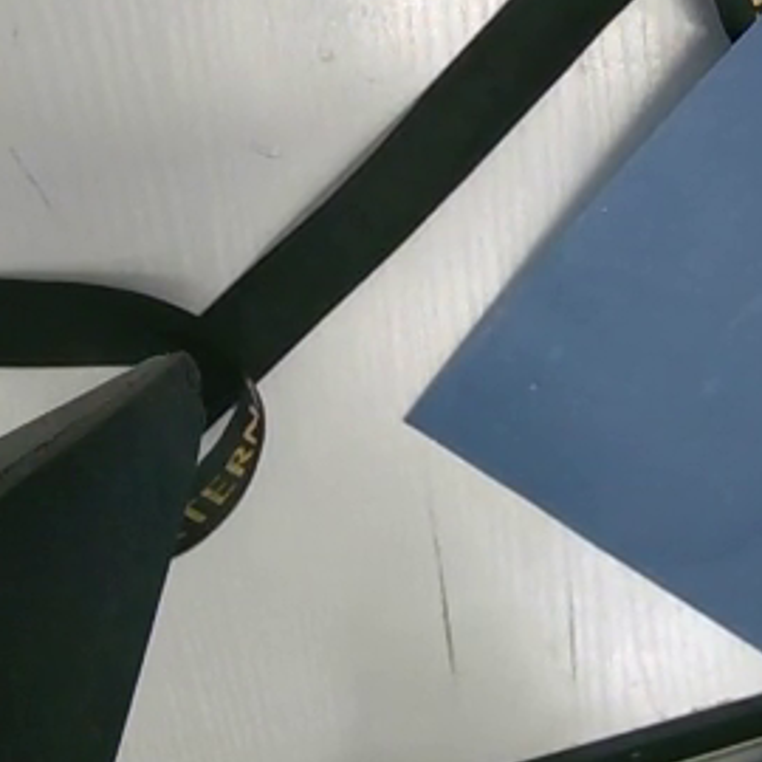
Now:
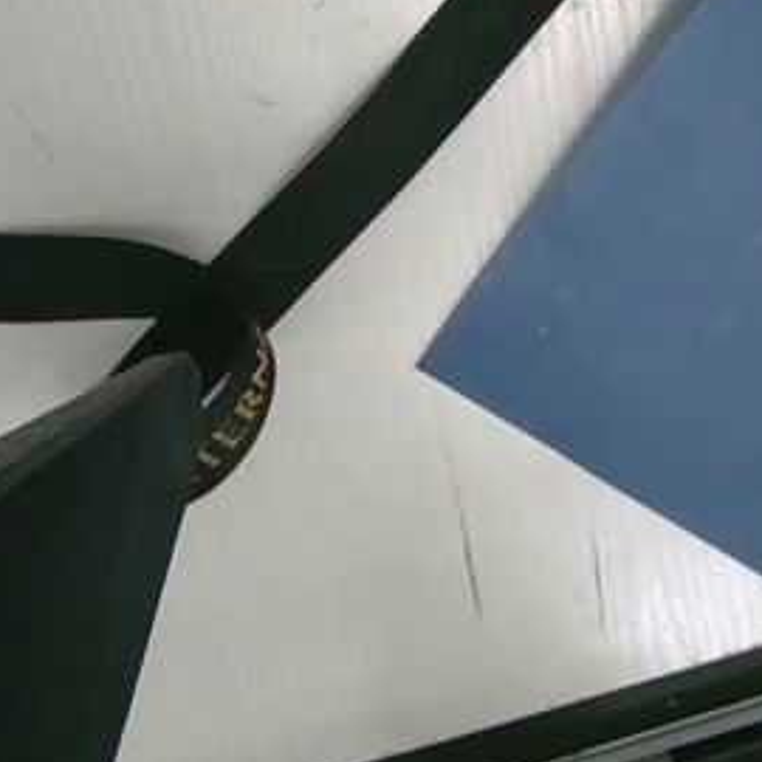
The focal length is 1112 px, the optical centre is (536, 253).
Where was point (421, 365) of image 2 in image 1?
[409, 419]
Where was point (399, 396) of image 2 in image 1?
[386, 450]
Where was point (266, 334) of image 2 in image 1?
[257, 386]
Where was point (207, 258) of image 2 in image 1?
[199, 308]
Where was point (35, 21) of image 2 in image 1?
[37, 63]
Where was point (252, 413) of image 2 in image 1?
[241, 469]
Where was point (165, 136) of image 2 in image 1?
[164, 184]
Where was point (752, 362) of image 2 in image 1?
[735, 425]
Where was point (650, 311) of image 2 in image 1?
[639, 373]
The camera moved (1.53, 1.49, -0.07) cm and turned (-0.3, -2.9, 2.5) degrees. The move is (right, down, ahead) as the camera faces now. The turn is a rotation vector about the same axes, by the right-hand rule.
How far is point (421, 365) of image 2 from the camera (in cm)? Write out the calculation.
In image 1: (409, 419)
Lens distortion: small
Without the rotation = (409, 419) rotated by (0.3, 2.9, -2.5) degrees = (473, 416)
Shift in x = 473 - 421 = 52 px
Pixels from centre = 473 - 536 = -63 px
Depth = (focal length * move right - pixels from centre * move ahead) / shift = (1112 * 1.53 - (-63) * (-0.07)) / 52 = (1701.36 - 4.41) / 52 = 1696.95 / 52 = 32.6 cm
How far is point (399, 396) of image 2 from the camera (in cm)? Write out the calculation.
In image 1: (386, 450)
Lens distortion: small
Without the rotation = (386, 450) rotated by (0.3, 2.9, -2.5) degrees = (452, 448)
Shift in x = 452 - 399 = 53 px
Pixels from centre = 452 - 536 = -84 px
Depth = (focal length * move right - pixels from centre * move ahead) / shift = (1112 * 1.53 - (-84) * (-0.07)) / 53 = (1701.36 - 5.88) / 53 = 1695.48 / 53 = 32.0 cm
